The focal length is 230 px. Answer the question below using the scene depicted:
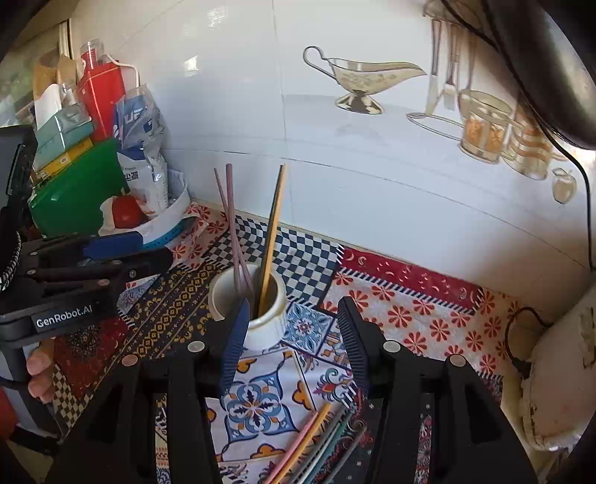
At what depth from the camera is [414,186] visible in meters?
0.250

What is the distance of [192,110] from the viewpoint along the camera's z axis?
1.045ft

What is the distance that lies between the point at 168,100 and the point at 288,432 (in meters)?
0.557

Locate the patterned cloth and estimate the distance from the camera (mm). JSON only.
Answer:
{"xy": [260, 402], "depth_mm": 238}

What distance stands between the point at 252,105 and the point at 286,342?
333mm

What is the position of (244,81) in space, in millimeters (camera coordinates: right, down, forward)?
(-69, -217, 249)

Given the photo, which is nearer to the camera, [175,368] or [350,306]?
[175,368]

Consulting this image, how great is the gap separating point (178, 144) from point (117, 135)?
0.494 feet

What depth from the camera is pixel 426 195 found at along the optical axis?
0.814ft

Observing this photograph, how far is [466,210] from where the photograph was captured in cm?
23.0

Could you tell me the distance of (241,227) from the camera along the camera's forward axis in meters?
0.452

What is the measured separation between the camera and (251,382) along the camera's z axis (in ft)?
0.847

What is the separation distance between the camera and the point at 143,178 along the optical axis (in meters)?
0.314

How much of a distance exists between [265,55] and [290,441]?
47.1 cm

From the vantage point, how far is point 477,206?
21.7 centimetres

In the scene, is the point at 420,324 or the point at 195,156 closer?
the point at 420,324

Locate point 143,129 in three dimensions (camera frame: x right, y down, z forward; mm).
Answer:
(-255, -190, 285)

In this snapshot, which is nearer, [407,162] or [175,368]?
[175,368]
